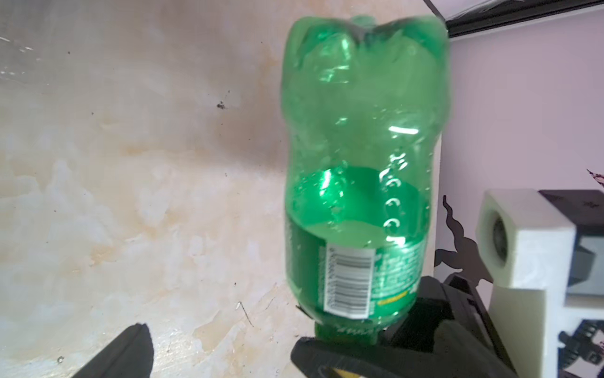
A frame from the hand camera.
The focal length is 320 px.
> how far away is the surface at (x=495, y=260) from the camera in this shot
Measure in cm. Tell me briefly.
Roughly 13.9 cm.
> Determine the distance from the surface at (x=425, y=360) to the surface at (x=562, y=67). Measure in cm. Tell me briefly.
approx 72.1 cm
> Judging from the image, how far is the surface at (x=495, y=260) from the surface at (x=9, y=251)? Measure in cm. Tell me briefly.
~25.9 cm
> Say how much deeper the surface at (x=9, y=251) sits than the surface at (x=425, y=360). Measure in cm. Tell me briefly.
About 3.6 cm further away.
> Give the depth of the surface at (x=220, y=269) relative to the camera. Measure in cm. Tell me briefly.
29.9 cm or so.
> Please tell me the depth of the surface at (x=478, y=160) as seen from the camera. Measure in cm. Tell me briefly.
71.8 cm from the camera.
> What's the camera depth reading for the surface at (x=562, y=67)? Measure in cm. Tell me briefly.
Somewhere near 62.3 cm.
